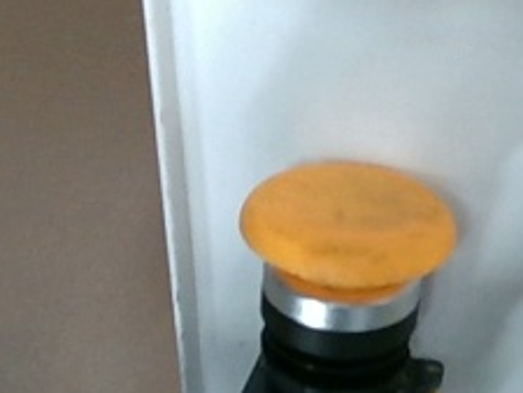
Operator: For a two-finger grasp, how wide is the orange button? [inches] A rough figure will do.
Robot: 1 in
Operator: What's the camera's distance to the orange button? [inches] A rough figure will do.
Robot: 7 in
